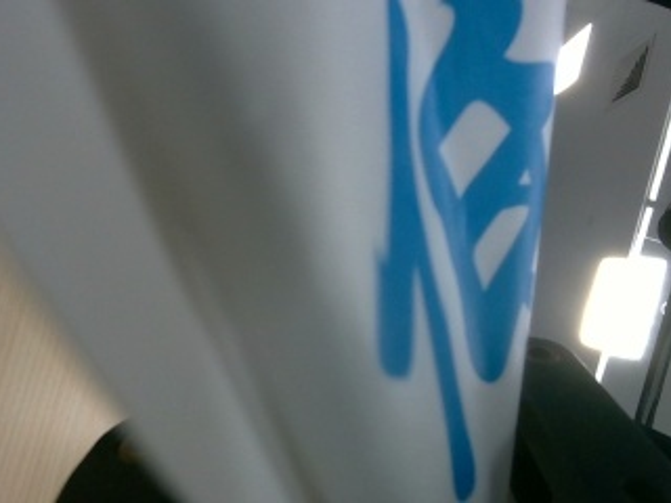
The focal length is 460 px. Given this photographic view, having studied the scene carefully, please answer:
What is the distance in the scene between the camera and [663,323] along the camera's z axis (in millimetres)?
1798

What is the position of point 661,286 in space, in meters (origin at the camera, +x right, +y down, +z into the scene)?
(1.311, 0.139, 1.774)

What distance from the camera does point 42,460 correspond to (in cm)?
27.6

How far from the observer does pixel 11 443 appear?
9.37 inches

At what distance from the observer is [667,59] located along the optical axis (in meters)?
2.118

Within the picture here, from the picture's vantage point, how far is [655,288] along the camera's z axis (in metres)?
1.780

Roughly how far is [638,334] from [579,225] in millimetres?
633

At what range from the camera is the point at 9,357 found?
0.708 feet

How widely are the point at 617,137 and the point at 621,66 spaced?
0.339 metres

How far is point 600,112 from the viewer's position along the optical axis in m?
2.204

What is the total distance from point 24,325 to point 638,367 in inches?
86.25

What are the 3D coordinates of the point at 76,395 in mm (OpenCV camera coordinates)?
(-164, 91, 294)

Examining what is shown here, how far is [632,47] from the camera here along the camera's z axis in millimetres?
2128

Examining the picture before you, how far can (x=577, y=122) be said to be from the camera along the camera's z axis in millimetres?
2229

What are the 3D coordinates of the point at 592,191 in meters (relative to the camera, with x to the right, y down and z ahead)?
(1.287, -0.300, 2.229)
